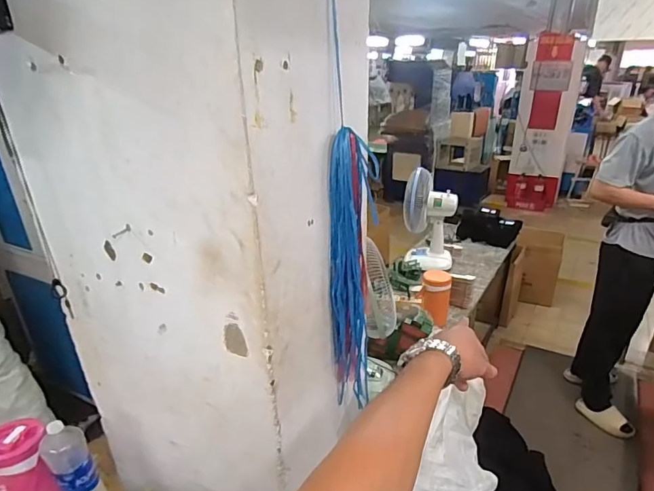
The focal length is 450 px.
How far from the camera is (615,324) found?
202.8 cm

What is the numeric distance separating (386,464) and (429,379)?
0.136 m

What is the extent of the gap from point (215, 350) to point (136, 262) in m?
0.247

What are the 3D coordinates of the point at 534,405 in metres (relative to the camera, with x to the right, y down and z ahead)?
(1.123, 0.870, 2.289)

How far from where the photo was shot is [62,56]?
85.8cm

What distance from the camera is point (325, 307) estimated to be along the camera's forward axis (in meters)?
1.074

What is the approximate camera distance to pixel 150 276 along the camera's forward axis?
97.8 cm

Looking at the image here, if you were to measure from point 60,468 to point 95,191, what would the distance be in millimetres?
656

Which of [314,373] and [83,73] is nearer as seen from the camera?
[83,73]

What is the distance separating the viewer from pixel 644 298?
197.4cm

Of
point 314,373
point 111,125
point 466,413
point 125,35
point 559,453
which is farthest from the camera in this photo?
point 559,453

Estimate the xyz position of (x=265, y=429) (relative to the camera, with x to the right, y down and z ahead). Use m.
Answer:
(-0.135, 0.412, 0.979)

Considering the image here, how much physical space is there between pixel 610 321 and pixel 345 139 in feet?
5.914

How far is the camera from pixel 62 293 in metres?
1.116

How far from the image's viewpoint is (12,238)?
239.7cm

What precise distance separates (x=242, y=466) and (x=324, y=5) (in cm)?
99.1

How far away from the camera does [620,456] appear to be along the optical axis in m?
1.927

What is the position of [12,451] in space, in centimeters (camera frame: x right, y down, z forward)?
(-76.1, 50.7, 111.7)

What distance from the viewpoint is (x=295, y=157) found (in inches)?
34.27

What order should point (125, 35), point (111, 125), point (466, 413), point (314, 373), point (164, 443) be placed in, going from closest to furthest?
point (125, 35) < point (111, 125) < point (314, 373) < point (164, 443) < point (466, 413)

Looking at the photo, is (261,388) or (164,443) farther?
(164,443)

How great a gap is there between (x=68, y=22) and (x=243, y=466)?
37.17 inches

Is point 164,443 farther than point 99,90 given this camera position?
Yes
